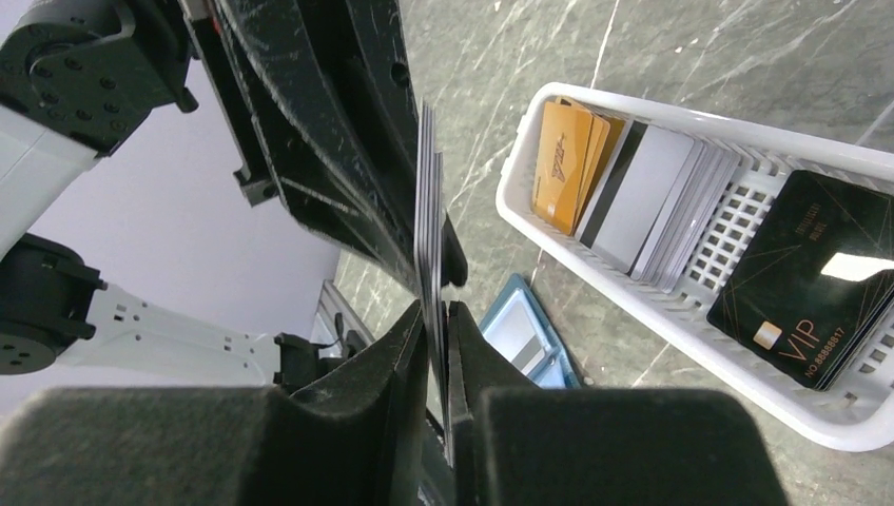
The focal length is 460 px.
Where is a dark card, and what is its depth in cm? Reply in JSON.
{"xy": [799, 306], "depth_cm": 20.3}
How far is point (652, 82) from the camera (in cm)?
30.9
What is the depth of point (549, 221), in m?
0.349
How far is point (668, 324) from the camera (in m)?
0.228
